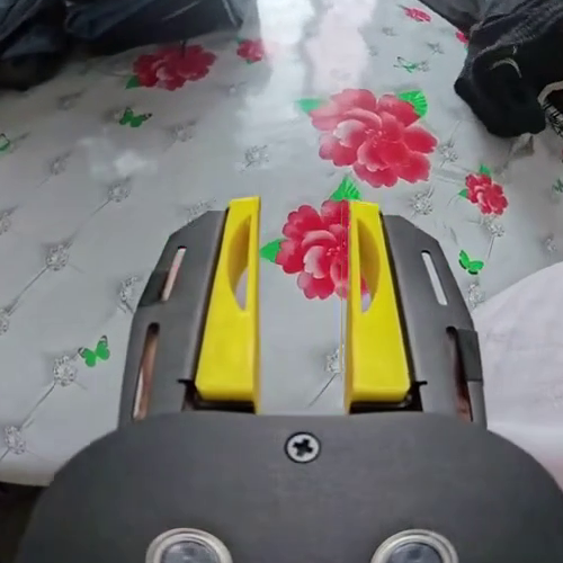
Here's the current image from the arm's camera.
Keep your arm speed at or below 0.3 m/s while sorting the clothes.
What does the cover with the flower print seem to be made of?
It seems to be made of shiny plastic or vinyl.
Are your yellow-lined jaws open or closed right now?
Open, with nothing between them
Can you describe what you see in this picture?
My gripper with yellow inner pads points across a glossy grey surface printed with red flowers and green butterflies, with dark fabric items near the far edges and something white on the right.
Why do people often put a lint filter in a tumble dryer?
It catches loose fibres so they don't clog the machine or become a fire risk.
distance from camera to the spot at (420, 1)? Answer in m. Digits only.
0.603
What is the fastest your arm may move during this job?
Your arm may move at no more than 0.3 m/s.
